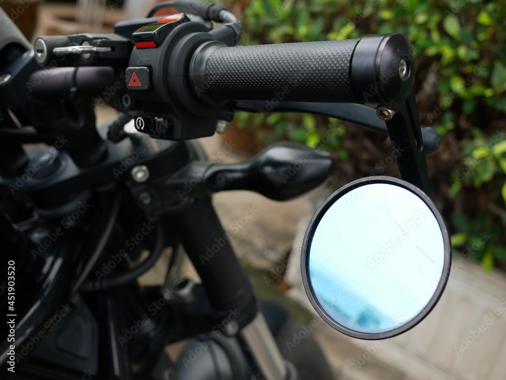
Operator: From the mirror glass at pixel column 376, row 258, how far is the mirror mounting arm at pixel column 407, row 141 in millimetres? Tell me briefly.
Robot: Approximately 68 mm.
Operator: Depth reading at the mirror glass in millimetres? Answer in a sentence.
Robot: I'd estimate 364 mm.
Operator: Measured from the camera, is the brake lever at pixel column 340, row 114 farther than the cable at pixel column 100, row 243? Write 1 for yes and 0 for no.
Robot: 0
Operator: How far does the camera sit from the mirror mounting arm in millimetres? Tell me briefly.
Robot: 346 mm or so.
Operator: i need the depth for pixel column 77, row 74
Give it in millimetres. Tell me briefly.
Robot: Roughly 437 mm.
